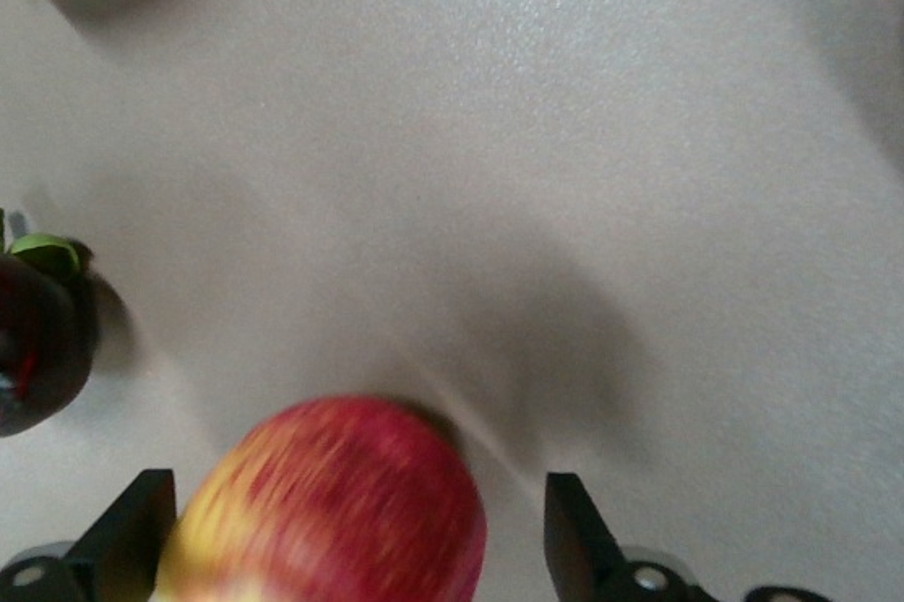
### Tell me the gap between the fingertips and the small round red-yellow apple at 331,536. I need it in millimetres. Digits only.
50

